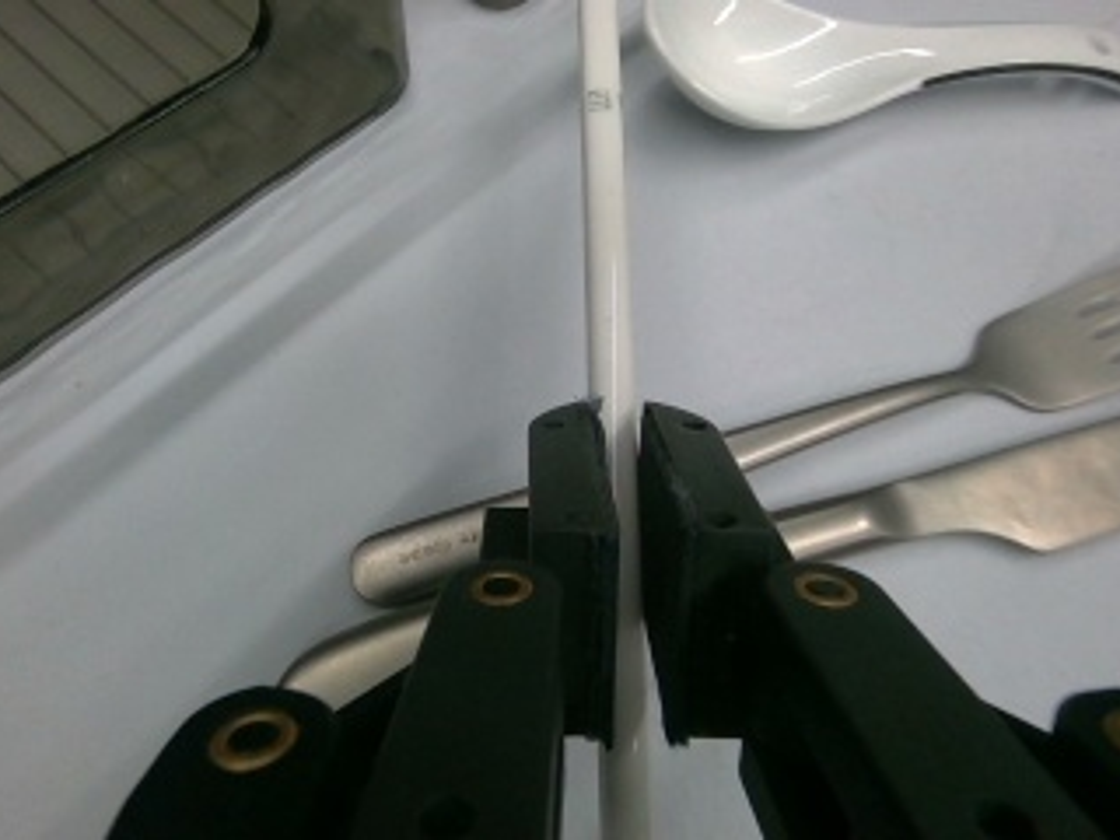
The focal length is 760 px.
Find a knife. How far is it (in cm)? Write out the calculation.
Location: (1058, 491)
Opposite edges: (1031, 445), (1059, 547)
Apparent size = sqrt((1059 - 1031)**2 + (547 - 445)**2) = 106 px
Actual size ~ 2.0 cm
Distance = focal length * actual size / apparent size = 760 * 2.0 / 106 = 14.3 cm
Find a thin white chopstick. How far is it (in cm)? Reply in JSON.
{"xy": [603, 176], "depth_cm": 12.7}
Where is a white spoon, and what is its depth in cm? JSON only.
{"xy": [778, 64], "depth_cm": 17.3}
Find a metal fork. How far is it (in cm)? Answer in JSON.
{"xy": [1086, 341], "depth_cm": 16.4}
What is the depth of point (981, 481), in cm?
14.9
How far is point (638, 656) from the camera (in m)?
0.09
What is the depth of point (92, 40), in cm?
17.6
